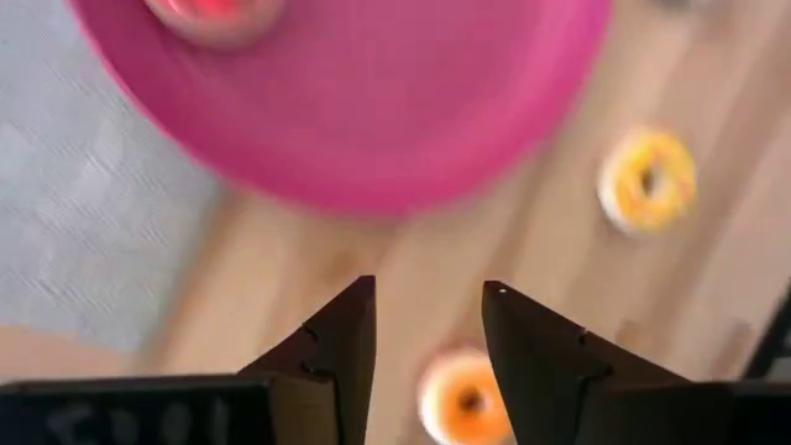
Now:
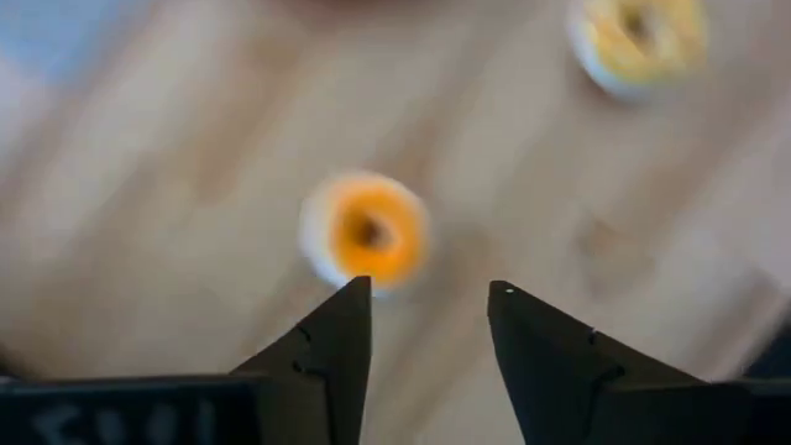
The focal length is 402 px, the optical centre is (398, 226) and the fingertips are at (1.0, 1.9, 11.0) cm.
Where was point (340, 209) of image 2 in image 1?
[453, 391]
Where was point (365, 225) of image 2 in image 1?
[469, 399]
